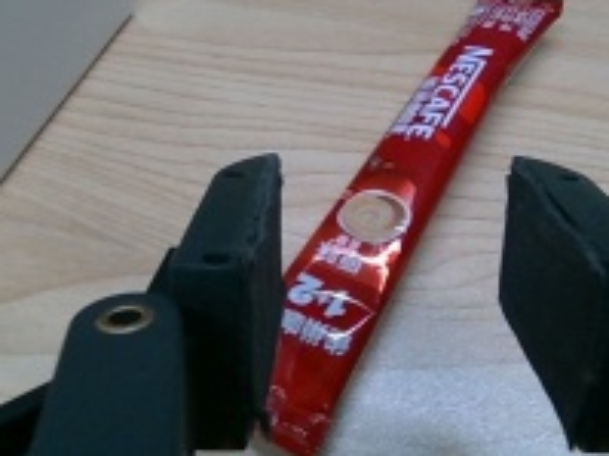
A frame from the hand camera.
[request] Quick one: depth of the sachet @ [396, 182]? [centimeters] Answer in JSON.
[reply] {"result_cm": 15.2}
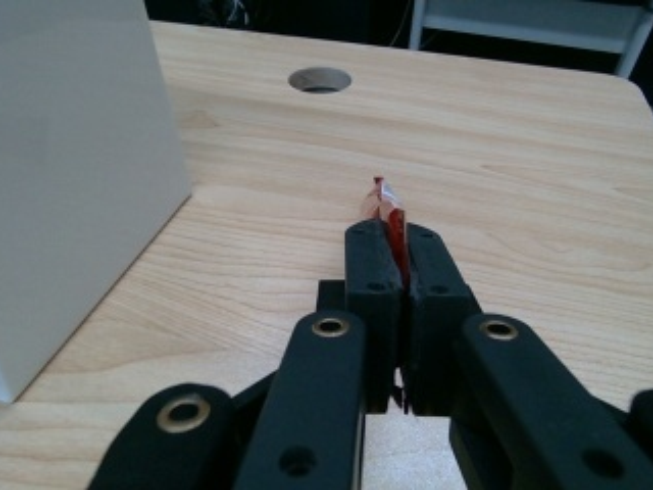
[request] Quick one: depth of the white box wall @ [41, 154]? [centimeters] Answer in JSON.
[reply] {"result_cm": 14.9}
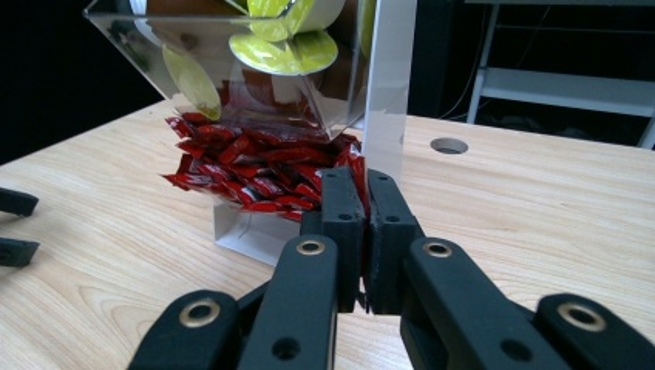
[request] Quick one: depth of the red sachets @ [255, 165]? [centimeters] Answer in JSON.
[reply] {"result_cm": 22.5}
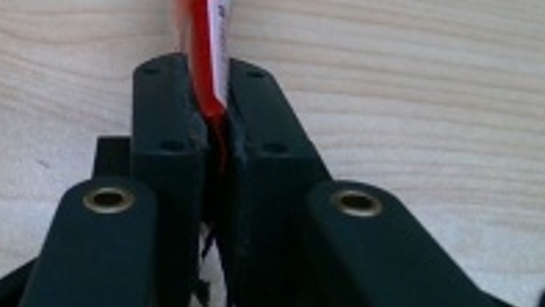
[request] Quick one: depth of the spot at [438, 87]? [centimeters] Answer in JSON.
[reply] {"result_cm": 15.4}
